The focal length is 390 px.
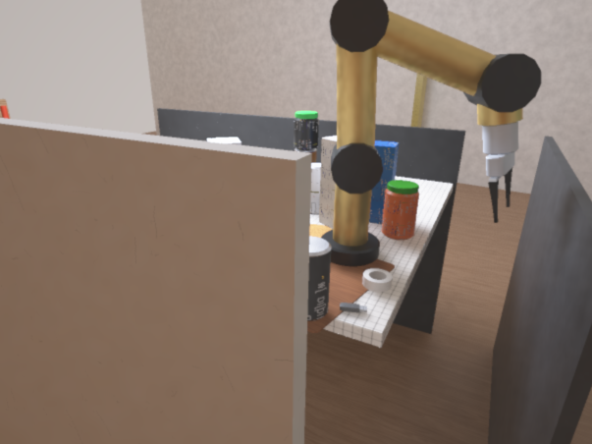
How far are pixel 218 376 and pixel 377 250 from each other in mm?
566

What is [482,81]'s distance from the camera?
0.663 metres

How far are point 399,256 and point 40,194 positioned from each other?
2.251 feet

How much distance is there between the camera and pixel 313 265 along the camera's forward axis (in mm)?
582

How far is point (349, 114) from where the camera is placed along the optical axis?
70.7 cm

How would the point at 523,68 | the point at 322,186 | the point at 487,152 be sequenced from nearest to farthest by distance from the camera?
the point at 523,68 < the point at 487,152 < the point at 322,186

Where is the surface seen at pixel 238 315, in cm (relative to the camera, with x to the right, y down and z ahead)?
(-3.9, 6.3, 26.1)

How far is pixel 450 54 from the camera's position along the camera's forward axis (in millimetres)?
662

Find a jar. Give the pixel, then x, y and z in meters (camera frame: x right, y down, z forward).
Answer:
(401,209), at (0.239, -0.028, 0.889)

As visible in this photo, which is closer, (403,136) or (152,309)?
(152,309)

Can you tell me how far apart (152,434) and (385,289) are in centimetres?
45.7

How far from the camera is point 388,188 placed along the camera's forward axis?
90.4cm

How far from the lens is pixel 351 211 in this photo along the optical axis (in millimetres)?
774

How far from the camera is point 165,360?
317 mm

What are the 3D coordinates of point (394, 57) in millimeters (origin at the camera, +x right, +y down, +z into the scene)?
(171, -286, 679)

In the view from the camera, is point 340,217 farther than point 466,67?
Yes

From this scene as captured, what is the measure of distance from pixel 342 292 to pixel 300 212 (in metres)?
0.509

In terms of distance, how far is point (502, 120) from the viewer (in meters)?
0.697
